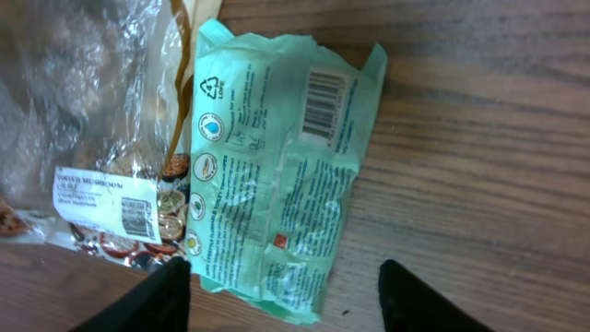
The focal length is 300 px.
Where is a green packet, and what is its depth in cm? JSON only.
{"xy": [286, 105], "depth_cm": 11.7}
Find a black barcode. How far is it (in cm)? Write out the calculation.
Pixel: (135, 208)
Edge pixels: (122, 218), (149, 218)
Size in pixels = 149 − 122 = 27 px
Real size ≈ 1.4 cm
Distance from the camera = focal length × real size / size in pixels = 300 × 1.4 / 27 = 15.6 cm
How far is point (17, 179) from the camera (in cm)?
14.3
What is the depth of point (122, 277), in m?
0.210
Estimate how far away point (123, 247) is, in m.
0.169
